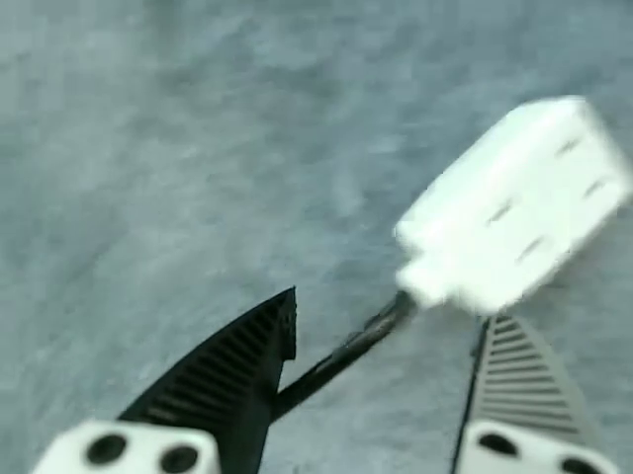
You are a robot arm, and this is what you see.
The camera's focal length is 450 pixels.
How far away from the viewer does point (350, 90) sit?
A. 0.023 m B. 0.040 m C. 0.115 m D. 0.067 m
C
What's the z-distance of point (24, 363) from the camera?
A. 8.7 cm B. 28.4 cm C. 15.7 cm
C
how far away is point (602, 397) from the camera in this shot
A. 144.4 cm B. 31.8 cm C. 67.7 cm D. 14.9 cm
D
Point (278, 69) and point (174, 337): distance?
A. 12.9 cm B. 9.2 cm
B
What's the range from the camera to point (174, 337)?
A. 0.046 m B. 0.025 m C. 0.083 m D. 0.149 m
D
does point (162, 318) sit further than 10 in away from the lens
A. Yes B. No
B
